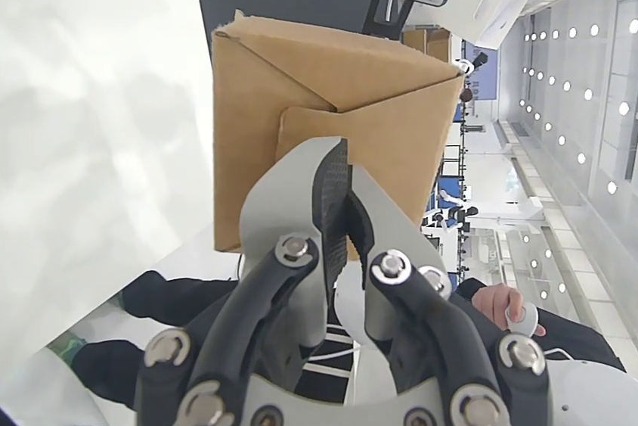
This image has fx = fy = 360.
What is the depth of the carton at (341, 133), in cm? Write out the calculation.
Real size ≈ 8.4 cm
Edge pixels: (213, 134), (447, 133)
Size in the image = √((447 − 213)² + (134 − 133)²) = 234 px
Distance from the camera = focal length × real size / size in the image = 360 × 8.4 / 234 = 12.9 cm
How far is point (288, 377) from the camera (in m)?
0.087
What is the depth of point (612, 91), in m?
5.700
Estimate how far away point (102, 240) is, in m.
0.414
